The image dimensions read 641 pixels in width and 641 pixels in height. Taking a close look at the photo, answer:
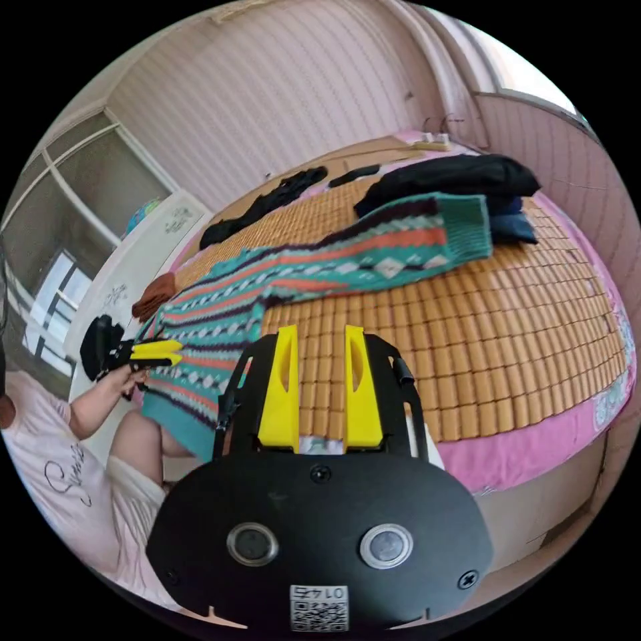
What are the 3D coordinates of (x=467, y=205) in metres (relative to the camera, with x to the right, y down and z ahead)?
(0.239, -0.193, 0.208)

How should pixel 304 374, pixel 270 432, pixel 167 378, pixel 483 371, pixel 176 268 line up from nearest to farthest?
pixel 270 432, pixel 483 371, pixel 304 374, pixel 167 378, pixel 176 268

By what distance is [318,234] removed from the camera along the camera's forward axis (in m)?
0.54

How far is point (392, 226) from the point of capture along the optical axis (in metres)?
0.30

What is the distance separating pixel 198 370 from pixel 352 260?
0.48 m

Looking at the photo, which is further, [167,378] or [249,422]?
[167,378]

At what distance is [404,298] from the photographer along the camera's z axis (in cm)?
30.7

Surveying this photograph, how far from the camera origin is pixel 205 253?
3.442 ft

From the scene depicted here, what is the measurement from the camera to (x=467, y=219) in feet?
0.74

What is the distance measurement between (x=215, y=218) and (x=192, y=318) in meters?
1.73

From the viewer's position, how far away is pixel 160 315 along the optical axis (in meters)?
0.70

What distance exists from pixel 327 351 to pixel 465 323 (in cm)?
23.3

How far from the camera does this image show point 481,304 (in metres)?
0.23

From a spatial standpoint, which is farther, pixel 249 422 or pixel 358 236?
pixel 358 236

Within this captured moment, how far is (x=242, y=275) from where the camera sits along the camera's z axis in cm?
58.4

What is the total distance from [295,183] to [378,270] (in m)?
0.93

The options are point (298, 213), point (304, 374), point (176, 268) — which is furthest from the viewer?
point (176, 268)

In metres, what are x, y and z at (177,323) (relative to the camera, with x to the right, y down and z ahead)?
(-0.607, -0.009, 0.656)

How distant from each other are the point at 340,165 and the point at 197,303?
112.6 centimetres

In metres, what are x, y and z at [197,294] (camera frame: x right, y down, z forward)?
(-0.524, -0.131, 0.693)

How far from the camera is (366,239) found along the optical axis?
0.34 m

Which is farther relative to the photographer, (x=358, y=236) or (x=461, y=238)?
(x=358, y=236)

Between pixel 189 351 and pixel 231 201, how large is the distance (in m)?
2.13
